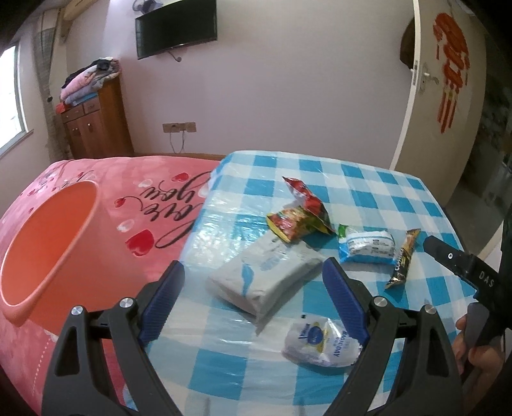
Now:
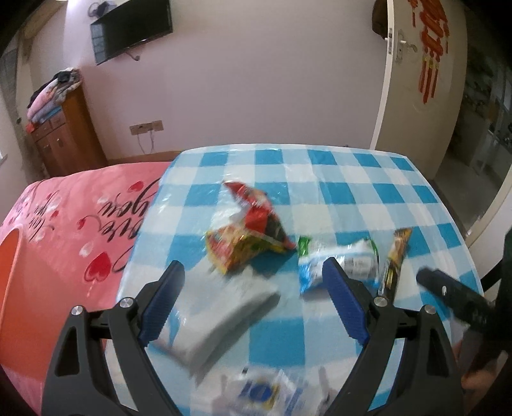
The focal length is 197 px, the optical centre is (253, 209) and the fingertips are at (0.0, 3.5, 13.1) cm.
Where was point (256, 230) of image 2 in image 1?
[313, 213]
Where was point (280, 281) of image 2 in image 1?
[325, 254]
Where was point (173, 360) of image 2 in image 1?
[240, 310]
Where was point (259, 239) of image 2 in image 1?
[312, 221]
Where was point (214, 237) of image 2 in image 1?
[278, 216]
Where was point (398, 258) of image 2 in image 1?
[409, 249]
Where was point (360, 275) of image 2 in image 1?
[384, 251]
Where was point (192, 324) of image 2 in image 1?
[263, 277]
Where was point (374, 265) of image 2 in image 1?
[393, 247]
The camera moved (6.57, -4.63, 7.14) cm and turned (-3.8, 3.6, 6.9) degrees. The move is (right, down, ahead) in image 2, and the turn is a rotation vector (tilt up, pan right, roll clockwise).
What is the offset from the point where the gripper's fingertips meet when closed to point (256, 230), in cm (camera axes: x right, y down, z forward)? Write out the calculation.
In image 1: (313, 213)
Lens distortion: too large to triangulate
Depth by eye ≈ 21.1 cm
Right of the camera = (x − centre x) × depth / focal length = (256 − 253) × 21.1 / 197 = 0.3 cm
Down from the camera = (y − centre y) × depth / focal length = (230 − 209) × 21.1 / 197 = 2.2 cm
Offset = (right, down, depth) − fingertips = (0.3, 2.2, 21.1) − (0.0, 3.5, 13.1) = (0.3, -1.3, 8.0) cm
Between the fingers? no
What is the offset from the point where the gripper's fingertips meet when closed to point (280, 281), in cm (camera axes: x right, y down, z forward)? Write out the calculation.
In image 1: (325, 254)
Lens distortion: small
Without the rotation = (325, 254) rotated by (3.8, -3.6, -6.9) degrees = (314, 232)
Shift in y = 232 − 281 = -49 px
Pixels from centre = 232 − 209 = 23 px
Depth = (focal length × move down − pixels from centre × move ahead) / shift = (197 × (-4.63) − 23 × 7.14) / (-49) = (-912.11 − 164.22) / (-49) = -1076.33 / (-49) = 22.0 cm
Right of the camera ≈ 3.3 cm
Down from the camera ≈ 8.6 cm
Offset = (right, down, depth) − fingertips = (3.3, 8.6, 22.0) − (0.0, 3.5, 13.1) = (3.3, 5.1, 8.9) cm
Between the fingers? no
